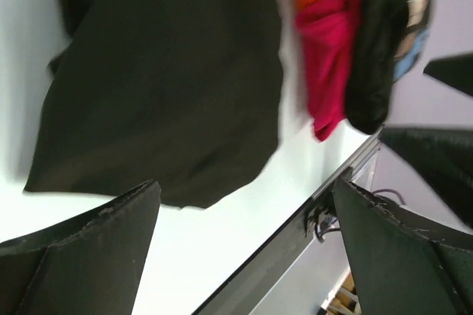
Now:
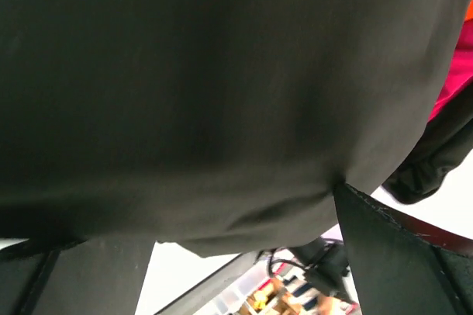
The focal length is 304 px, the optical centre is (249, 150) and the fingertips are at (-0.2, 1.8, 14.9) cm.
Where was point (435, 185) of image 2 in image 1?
[381, 110]
